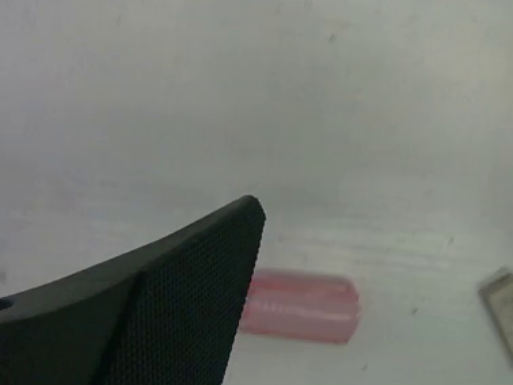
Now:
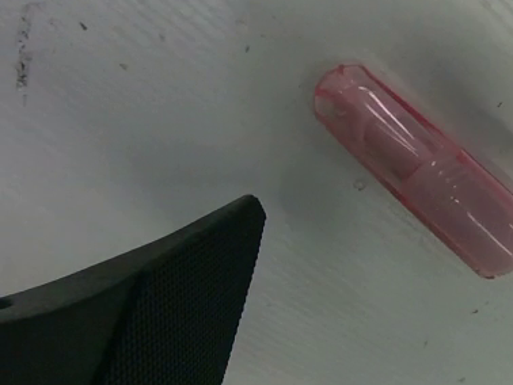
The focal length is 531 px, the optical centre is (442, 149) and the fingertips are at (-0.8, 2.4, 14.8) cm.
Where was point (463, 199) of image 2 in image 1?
[289, 305]
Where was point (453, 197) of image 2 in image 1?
[281, 308]
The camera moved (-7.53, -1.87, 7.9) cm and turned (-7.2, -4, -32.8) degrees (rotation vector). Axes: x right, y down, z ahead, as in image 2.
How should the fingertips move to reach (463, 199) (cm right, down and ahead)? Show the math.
In image 1: (289, 305)
Lens distortion: small
Corrected for the turn = (289, 305) rotated by (7.2, 4, 32.8) degrees = (290, 143)
Disparity in x = 290 − 463 = -173 px
Pixels from centre = 290 − 442 = -152 px
Depth = (focal length × move right − pixels from centre × move ahead) ÷ disparity = (531 × (-7.53) − (-152) × 7.9) ÷ (-173) = (-3998.43 − (-1200.8)) ÷ (-173) = -2797.63 ÷ (-173) = 16.2 cm
Right of the camera = (x − centre x) × depth ÷ focal length = (463 − 442) × 16.2 ÷ 531 = 0.6 cm
Down from the camera = (y − centre y) × depth ÷ focal length = (199 − 149) × 16.2 ÷ 531 = 1.5 cm
From the fingertips = (right, down, depth) − fingertips = (0.6, 1.5, 16.2) − (-0.8, 2.4, 14.8) = (1.4, -0.9, 1.4) cm
Would closing now pinch that exact spot? no
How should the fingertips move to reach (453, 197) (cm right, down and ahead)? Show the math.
In image 1: (281, 308)
Lens distortion: small
Corrected for the turn = (281, 308) rotated by (7.2, 4, 32.8) degrees = (282, 142)
Disparity in x = 282 − 453 = -171 px
Pixels from centre = 282 − 442 = -160 px
Depth = (focal length × move right − pixels from centre × move ahead) ÷ disparity = (531 × (-7.53) − (-160) × 7.9) ÷ (-171) = (-3998.43 − (-1264)) ÷ (-171) = -2734.43 ÷ (-171) = 16.0 cm
Right of the camera = (x − centre x) × depth ÷ focal length = (453 − 442) × 16.0 ÷ 531 = 0.3 cm
Down from the camera = (y − centre y) × depth ÷ focal length = (197 − 149) × 16.0 ÷ 531 = 1.4 cm
From the fingertips = (right, down, depth) − fingertips = (0.3, 1.4, 16.0) − (-0.8, 2.4, 14.8) = (1.1, -1.0, 1.2) cm
Would closing now pinch that exact spot? no
